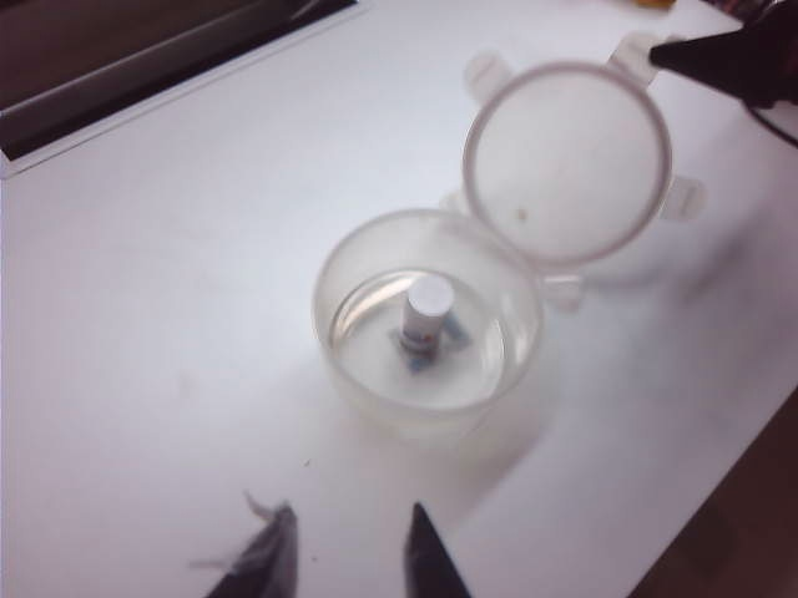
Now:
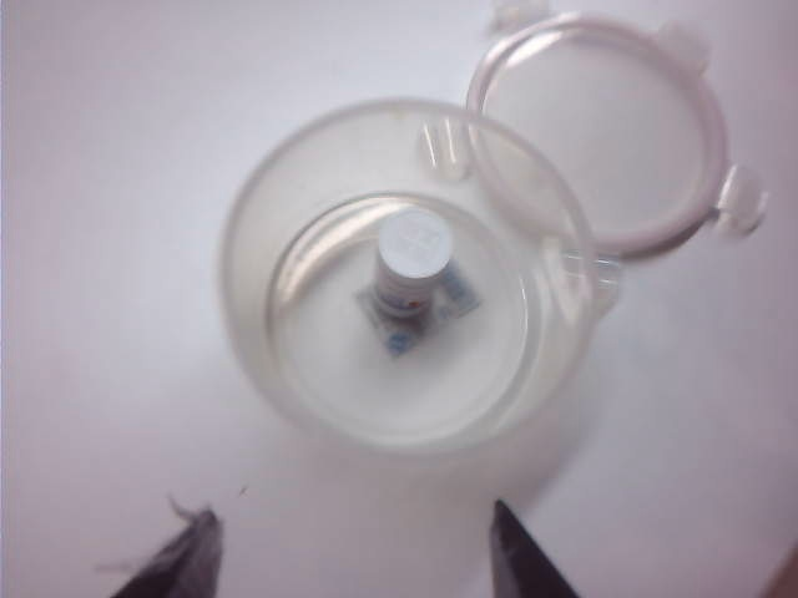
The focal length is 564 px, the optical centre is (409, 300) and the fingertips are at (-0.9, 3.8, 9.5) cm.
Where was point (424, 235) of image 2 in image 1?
[436, 290]
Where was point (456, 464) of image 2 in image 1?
[456, 446]
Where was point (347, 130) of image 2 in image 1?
[391, 225]
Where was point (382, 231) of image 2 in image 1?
[409, 288]
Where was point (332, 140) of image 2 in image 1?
[382, 231]
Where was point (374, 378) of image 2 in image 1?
[400, 388]
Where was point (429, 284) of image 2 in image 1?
[439, 323]
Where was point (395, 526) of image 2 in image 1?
[414, 487]
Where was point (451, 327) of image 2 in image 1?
[452, 357]
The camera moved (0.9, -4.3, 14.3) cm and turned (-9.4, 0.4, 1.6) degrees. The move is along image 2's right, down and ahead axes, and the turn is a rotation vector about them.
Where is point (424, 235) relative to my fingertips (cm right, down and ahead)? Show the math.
In image 1: (436, 290)
Lens distortion: small
Without the rotation = (436, 290) rotated by (9.4, -0.4, -1.6) degrees = (431, 196)
Disparity in y = 196 - 235 = -39 px
Pixels from centre = 196 - 300 = -104 px
Depth = (focal length * move down - pixels from centre * move ahead) / disparity = (564 * (-4.3) - (-104) * 14.3) / (-39) = (-2425.2 - (-1487.2)) / (-39) = -938 / (-39) = 24.1 cm
Right of the camera = (x - centre x) * depth / focal length = (424 - 409) * 24.1 / 564 = 0.6 cm
Down from the camera = (y - centre y) * depth / focal length = (235 - 300) * 24.1 / 564 = -2.8 cm
From the fingertips = (right, down, depth) - fingertips = (0.6, -2.8, 24.1) - (-0.9, 3.8, 9.5) = (1.5, -6.6, 14.6) cm
Between the fingers? no
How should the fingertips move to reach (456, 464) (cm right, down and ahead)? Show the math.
In image 1: (456, 446)
Lens distortion: small
Without the rotation = (456, 446) rotated by (9.4, -0.4, -1.6) degrees = (453, 349)
Disparity in y = 349 - 464 = -115 px
Pixels from centre = 349 - 300 = 49 px
Depth = (focal length * move down - pixels from centre * move ahead) / disparity = (564 * (-4.3) - 49 * 14.3) / (-115) = (-2425.2 - 700.7) / (-115) = -3125.9 / (-115) = 27.2 cm
Right of the camera = (x - centre x) * depth / focal length = (456 - 409) * 27.2 / 564 = 2.3 cm
Down from the camera = (y - centre y) * depth / focal length = (464 - 300) * 27.2 / 564 = 7.9 cm
From the fingertips = (right, down, depth) - fingertips = (2.3, 7.9, 27.2) - (-0.9, 3.8, 9.5) = (3.2, 4.1, 17.7) cm
Between the fingers? no
